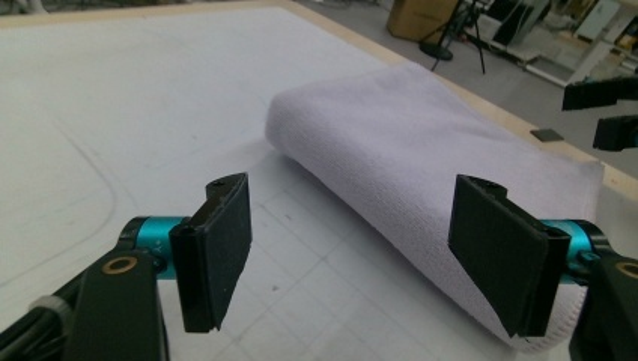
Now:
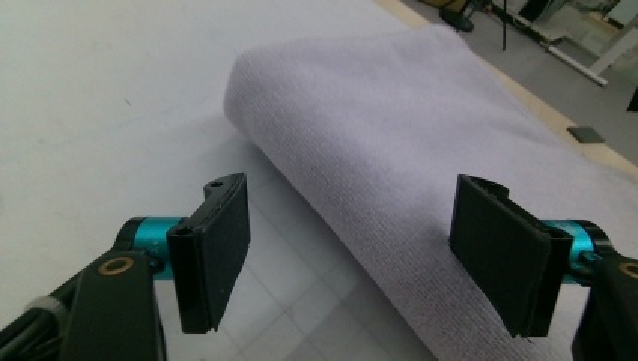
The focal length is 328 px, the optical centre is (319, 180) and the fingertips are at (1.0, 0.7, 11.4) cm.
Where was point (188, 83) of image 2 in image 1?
[232, 121]
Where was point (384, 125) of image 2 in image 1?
[374, 132]
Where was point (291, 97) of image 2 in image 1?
[311, 118]
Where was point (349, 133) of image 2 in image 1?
[352, 137]
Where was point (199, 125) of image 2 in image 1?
[245, 148]
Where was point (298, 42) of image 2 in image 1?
[311, 86]
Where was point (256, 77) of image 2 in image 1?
[287, 109]
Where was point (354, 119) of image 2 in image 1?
[354, 129]
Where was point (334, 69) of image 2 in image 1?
[336, 101]
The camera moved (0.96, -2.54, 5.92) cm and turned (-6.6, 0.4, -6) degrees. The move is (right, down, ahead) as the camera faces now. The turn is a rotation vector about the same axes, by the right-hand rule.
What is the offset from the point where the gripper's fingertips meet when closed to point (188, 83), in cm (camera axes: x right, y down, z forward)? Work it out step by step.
Same point in image 1: (232, 121)
Lens distortion: small
Without the rotation = (232, 121) rotated by (6.6, -0.4, 6) degrees = (236, 72)
Shift in x = 236 - 188 = 48 px
Pixels from centre = 236 - 319 = -83 px
Depth = (focal length · move right - pixels from centre · move ahead) / shift = (328 · 0.96 - (-83) · 5.92) / 48 = (314.88 - (-491.36)) / 48 = 806.24 / 48 = 16.8 cm
Right of the camera = (x - centre x) · depth / focal length = (188 - 319) · 16.8 / 328 = -6.7 cm
Down from the camera = (y - centre y) · depth / focal length = (83 - 180) · 16.8 / 328 = -5.0 cm
From the fingertips = (right, down, depth) - fingertips = (-6.7, -5.0, 16.8) - (1.0, 0.7, 11.4) = (-7.7, -5.7, 5.4) cm
Between the fingers? no
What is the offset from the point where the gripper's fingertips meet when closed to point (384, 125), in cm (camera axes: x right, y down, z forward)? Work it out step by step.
Same point in image 1: (374, 132)
Lens distortion: small
Without the rotation = (374, 132) rotated by (6.6, -0.4, 6) degrees = (380, 99)
Shift in y = 99 - 125 = -26 px
Pixels from centre = 99 - 180 = -81 px
Depth = (focal length · move down - pixels from centre · move ahead) / shift = (328 · (-2.54) - (-81) · 5.92) / (-26) = (-833.12 - (-479.52)) / (-26) = -353.6 / (-26) = 13.6 cm
Right of the camera = (x - centre x) · depth / focal length = (384 - 319) · 13.6 / 328 = 2.7 cm
Down from the camera = (y - centre y) · depth / focal length = (125 - 180) · 13.6 / 328 = -2.3 cm
From the fingertips = (right, down, depth) - fingertips = (2.7, -2.3, 13.6) - (1.0, 0.7, 11.4) = (1.7, -3.0, 2.2) cm
Between the fingers? no
